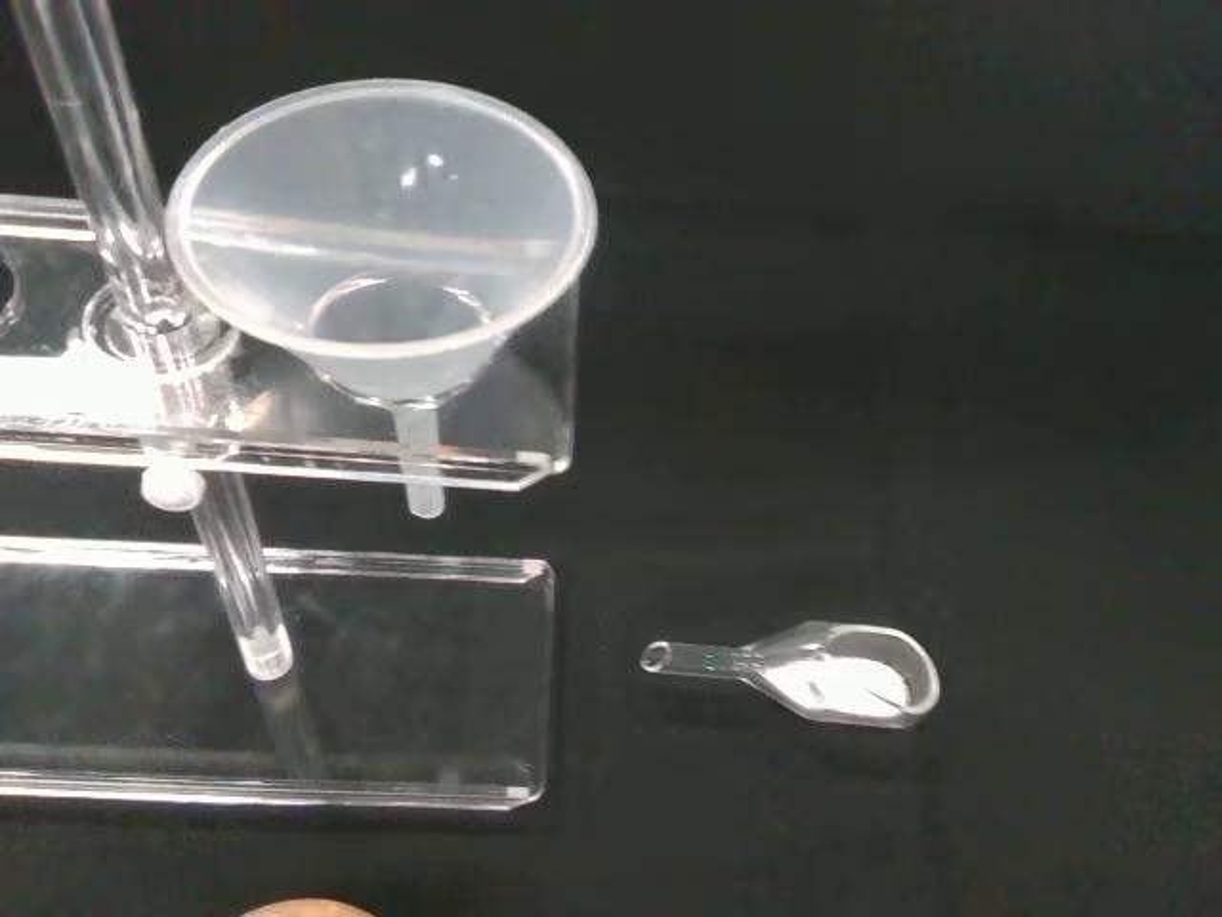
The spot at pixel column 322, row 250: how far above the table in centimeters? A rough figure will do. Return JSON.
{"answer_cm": 19}
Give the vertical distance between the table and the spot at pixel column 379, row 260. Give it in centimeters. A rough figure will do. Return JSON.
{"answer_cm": 19}
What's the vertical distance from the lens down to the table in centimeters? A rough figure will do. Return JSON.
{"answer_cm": 38}
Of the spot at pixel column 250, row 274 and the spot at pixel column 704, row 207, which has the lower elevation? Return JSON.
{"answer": "spot at pixel column 704, row 207"}
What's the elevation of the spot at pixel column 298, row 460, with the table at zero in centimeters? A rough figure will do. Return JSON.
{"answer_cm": 17}
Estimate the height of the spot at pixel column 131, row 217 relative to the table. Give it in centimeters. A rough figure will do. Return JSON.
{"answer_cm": 21}
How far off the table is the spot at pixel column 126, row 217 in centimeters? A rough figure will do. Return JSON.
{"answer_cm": 21}
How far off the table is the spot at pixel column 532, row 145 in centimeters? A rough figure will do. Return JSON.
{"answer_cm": 21}
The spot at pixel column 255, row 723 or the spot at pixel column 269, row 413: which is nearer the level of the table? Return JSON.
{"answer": "spot at pixel column 255, row 723"}
